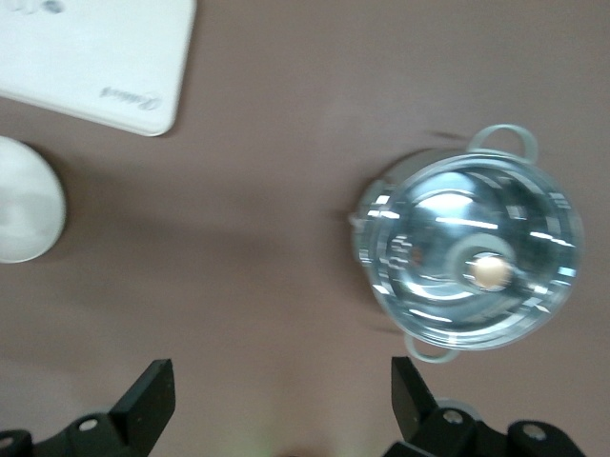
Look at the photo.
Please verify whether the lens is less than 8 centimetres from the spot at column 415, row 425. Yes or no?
no
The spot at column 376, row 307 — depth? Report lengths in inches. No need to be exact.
24 inches
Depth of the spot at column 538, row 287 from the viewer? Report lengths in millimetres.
459 millimetres
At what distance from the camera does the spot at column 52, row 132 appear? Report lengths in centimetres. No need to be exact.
57 centimetres
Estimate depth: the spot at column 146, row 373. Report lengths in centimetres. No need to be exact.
13 centimetres
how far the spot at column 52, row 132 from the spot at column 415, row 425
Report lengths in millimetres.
661 millimetres
